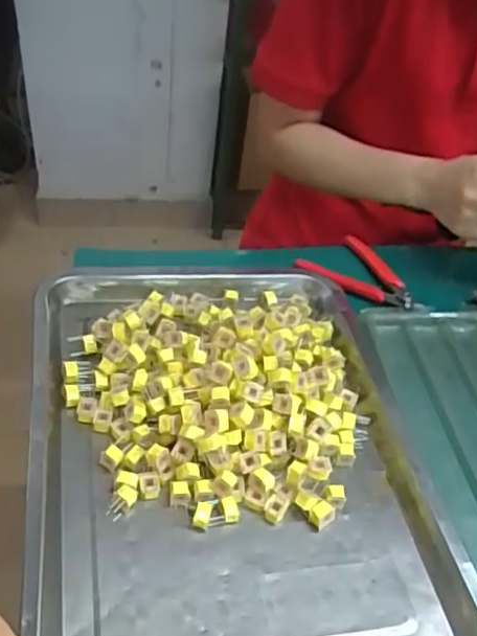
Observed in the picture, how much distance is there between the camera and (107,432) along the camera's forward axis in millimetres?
450

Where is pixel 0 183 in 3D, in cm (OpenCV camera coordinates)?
(-74.2, -41.7, 188.3)

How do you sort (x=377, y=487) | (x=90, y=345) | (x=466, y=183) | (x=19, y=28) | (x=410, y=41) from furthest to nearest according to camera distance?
(x=19, y=28) → (x=410, y=41) → (x=466, y=183) → (x=90, y=345) → (x=377, y=487)

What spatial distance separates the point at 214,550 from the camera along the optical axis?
40.3 centimetres

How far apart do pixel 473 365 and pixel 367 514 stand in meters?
0.206

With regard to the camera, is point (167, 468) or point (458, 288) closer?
point (167, 468)

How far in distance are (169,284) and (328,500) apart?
10.02 inches

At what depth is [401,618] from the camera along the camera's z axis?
380 millimetres

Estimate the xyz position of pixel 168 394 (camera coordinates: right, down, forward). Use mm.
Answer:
(-52, 57, 444)

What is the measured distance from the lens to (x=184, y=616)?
36.7 centimetres

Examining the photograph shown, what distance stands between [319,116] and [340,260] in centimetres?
19.5

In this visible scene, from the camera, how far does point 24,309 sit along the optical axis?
139.8cm

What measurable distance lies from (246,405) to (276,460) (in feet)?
0.161

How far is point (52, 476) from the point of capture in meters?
0.438

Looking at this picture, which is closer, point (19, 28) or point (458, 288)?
point (458, 288)

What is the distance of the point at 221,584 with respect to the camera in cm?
38.5

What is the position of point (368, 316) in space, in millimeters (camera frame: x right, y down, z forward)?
(124, 0, 593)

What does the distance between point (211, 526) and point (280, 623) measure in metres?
0.079

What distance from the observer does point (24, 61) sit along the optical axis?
1.660 metres

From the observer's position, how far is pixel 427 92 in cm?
75.1

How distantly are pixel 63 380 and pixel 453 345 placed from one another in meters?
0.360

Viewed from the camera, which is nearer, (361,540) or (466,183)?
(361,540)

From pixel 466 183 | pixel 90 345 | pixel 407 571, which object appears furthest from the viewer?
pixel 466 183
